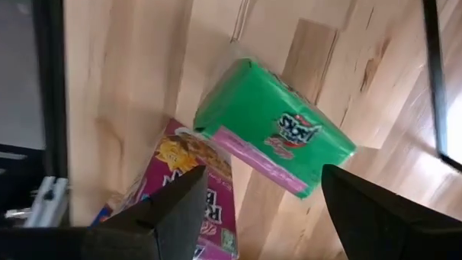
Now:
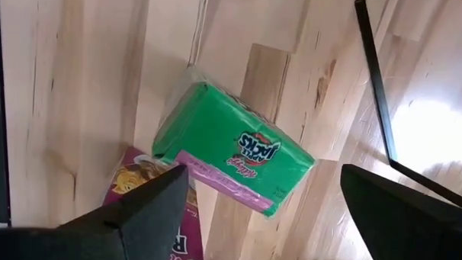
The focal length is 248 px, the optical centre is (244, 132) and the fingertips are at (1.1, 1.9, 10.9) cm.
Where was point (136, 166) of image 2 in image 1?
[177, 137]
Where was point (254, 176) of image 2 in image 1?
[290, 158]
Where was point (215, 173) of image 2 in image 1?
[252, 151]
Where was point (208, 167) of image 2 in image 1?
[246, 144]
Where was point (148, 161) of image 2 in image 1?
[188, 133]
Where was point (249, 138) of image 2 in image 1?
[289, 119]
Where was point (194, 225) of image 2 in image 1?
[229, 198]
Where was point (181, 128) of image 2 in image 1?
[223, 104]
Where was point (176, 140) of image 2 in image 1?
[217, 116]
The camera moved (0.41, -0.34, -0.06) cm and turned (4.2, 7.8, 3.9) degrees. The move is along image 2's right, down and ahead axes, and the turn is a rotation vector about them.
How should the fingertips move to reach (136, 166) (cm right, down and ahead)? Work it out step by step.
In image 1: (177, 137)
Lens distortion: small
Without the rotation = (177, 137) rotated by (-4.2, -7.8, -3.9) degrees = (140, 162)
Disparity in x = 140 − 136 = 4 px, too small to triangulate
Estimated depth ≈ 19.7 cm
Right of the camera = (x − centre x) × depth ÷ focal length = (136 − 244) × 19.7 ÷ 248 = -8.6 cm
Down from the camera = (y − centre y) × depth ÷ focal length = (166 − 132) × 19.7 ÷ 248 = 2.7 cm
From the fingertips = (right, down, depth) − fingertips = (-8.6, 2.7, 19.7) − (1.1, 1.9, 10.9) = (-9.7, 0.8, 8.8) cm
Would closing now pinch that exact spot? no
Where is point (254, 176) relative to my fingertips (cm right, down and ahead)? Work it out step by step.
In image 1: (290, 158)
Lens distortion: small
Without the rotation = (290, 158) rotated by (-4.2, -7.8, -3.9) degrees = (258, 174)
Disparity in x = 258 − 254 = 4 px, too small to triangulate
Estimated depth ≈ 11.8 cm
Right of the camera = (x − centre x) × depth ÷ focal length = (254 − 244) × 11.8 ÷ 248 = 0.5 cm
Down from the camera = (y − centre y) × depth ÷ focal length = (176 − 132) × 11.8 ÷ 248 = 2.1 cm
From the fingertips = (right, down, depth) − fingertips = (0.5, 2.1, 11.8) − (1.1, 1.9, 10.9) = (-0.6, 0.2, 0.9) cm
Would closing now pinch that exact spot? maybe
